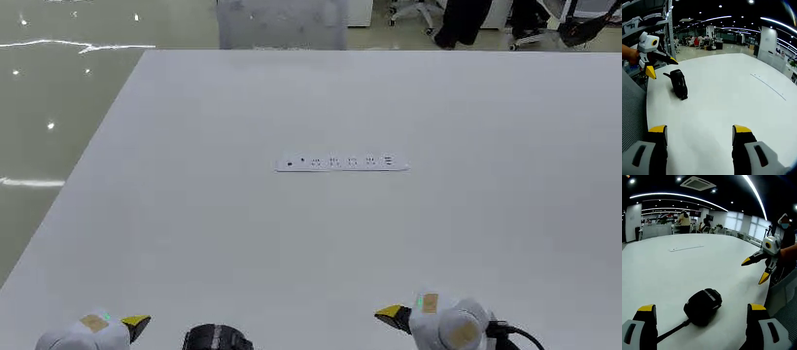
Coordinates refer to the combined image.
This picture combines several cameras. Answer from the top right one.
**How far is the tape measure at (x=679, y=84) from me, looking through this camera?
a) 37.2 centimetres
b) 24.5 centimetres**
b)

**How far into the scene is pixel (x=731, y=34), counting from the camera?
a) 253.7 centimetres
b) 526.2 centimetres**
b)

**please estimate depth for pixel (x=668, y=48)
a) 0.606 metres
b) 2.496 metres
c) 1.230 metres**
c)

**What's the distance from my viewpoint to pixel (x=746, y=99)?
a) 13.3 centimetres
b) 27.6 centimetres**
b)

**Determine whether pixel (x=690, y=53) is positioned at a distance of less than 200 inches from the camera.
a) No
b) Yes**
b)

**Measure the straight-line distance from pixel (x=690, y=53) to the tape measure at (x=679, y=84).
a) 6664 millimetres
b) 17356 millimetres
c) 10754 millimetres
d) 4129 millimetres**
d)

